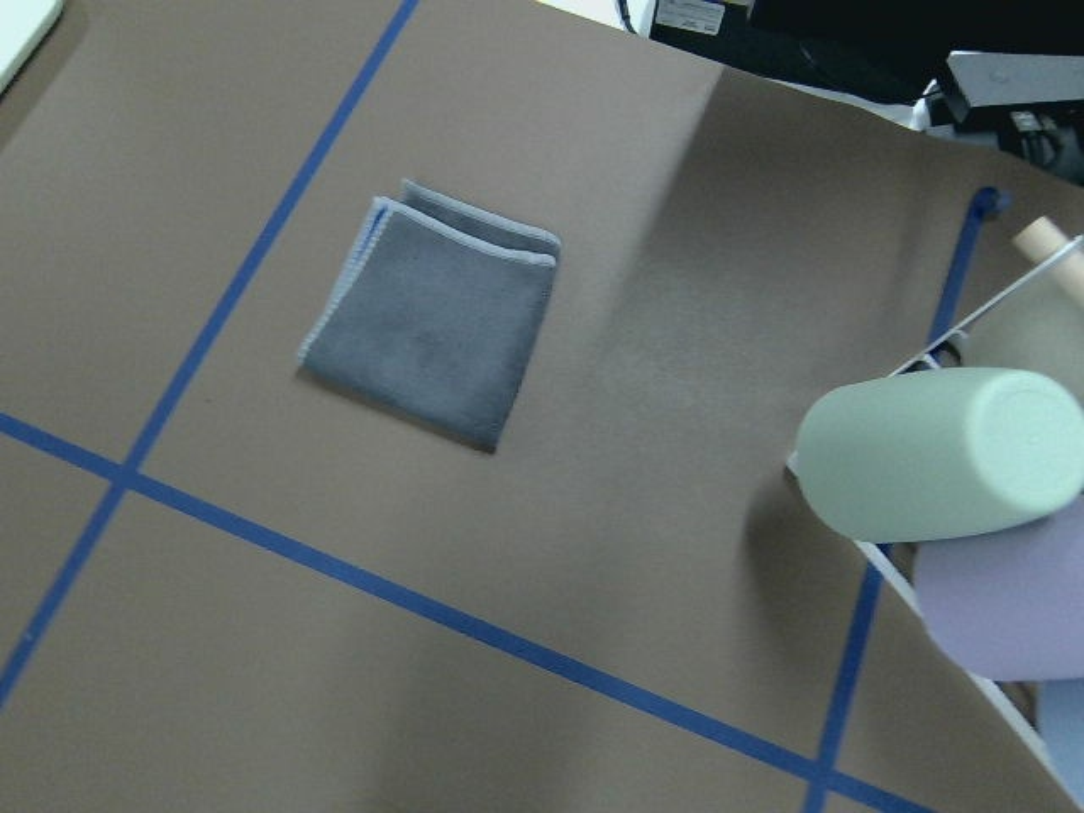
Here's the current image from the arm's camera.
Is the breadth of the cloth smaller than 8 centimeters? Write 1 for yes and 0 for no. 0
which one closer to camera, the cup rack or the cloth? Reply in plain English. Looking at the cup rack and the cloth, what sits nearer the lens is the cup rack.
